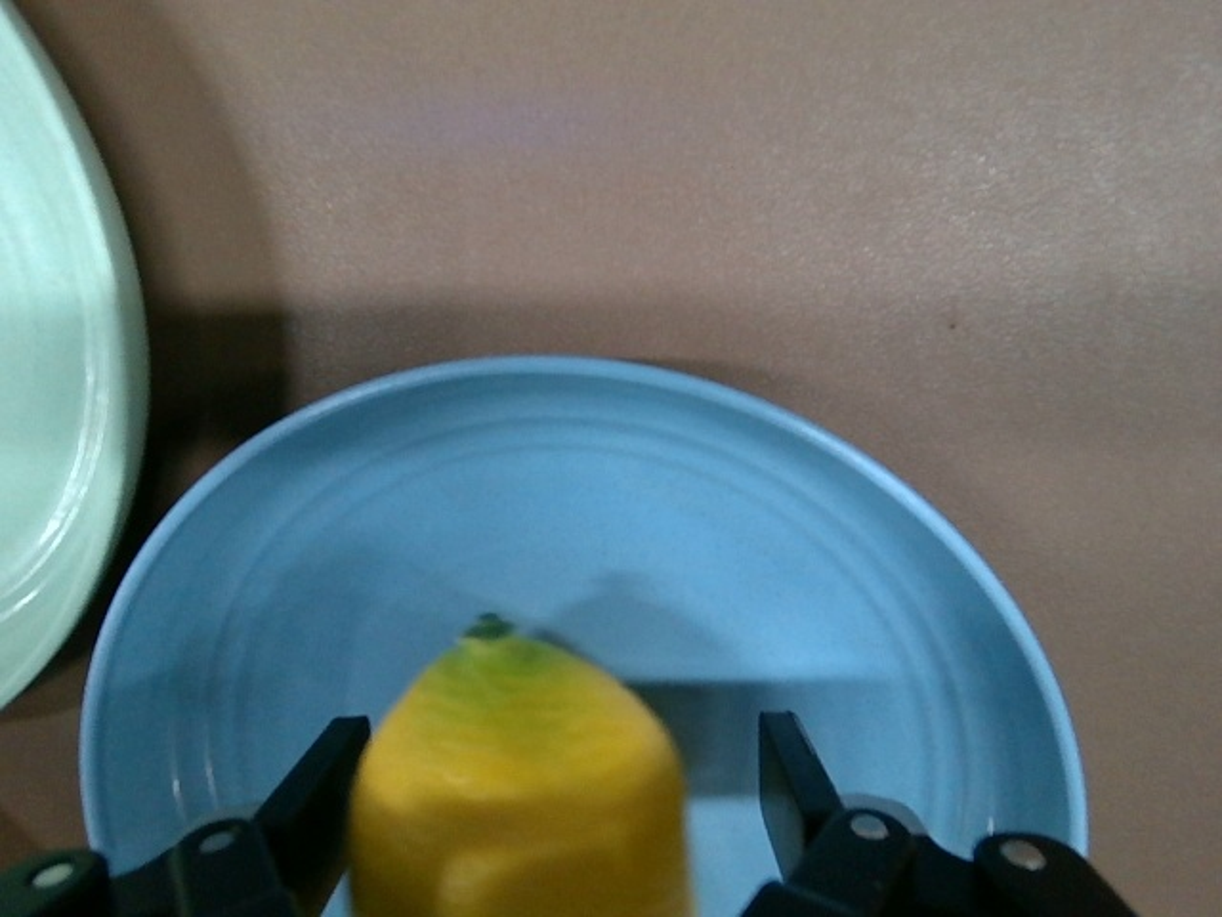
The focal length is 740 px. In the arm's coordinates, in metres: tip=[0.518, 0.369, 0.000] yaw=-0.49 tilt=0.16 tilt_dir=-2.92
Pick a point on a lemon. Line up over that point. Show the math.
Lemon: pixel (520, 784)
Going straight down, the gripper lands at: (567, 727)
Gap right in the image ≈ 0.003 m
Gap up in the image ≈ 0.024 m (as if seen from straight overhead; perspective puts the point's pixel below the landing spot)
Image right, in the arm's axes = (cos(yaw), sin(yaw)) = (cos(-0.49), sin(-0.49)) = (0.882, -0.471)
Image up, in the arm's axes = (-sin(yaw), cos(yaw)) = (0.471, 0.882)
Move = gap right × image right + gap up × image up = 0.003 × (0.882, -0.471) + 0.024 × (0.471, 0.882) = (0.014, 0.020) m
Target = tip + move = (0.518, 0.369) + (0.014, 0.020) = (0.532, 0.389) m
Distance to move = √(0.014² + 0.020²) = 0.024 m
Already lined up (within 0.02 m)? 0.024 ≥ 0.02, so no
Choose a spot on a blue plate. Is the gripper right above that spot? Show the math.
Blue plate: pixel (652, 516)
Going straight down, the gripper lands at: (567, 727)
Gap right in the image ≈ 0.019 m
Gap up in the image ≈ 0.053 m
Image right, in the arm's axes = (cos(yaw), sin(yaw)) = (cos(-0.49), sin(-0.49)) = (0.882, -0.471)
Image up, in the arm's axes = (-sin(yaw), cos(yaw)) = (0.471, 0.882)
Move = gap right × image right + gap up × image up = 0.019 × (0.882, -0.471) + 0.053 × (0.471, 0.882) = (0.042, 0.038) m
Target = tip + move = (0.518, 0.369) + (0.042, 0.038) = (0.560, 0.407) m
Distance to move = √(0.042² + 0.038²) = 0.057 m
Lined up (within 0.02 m)? 0.057 ≥ 0.02, so no
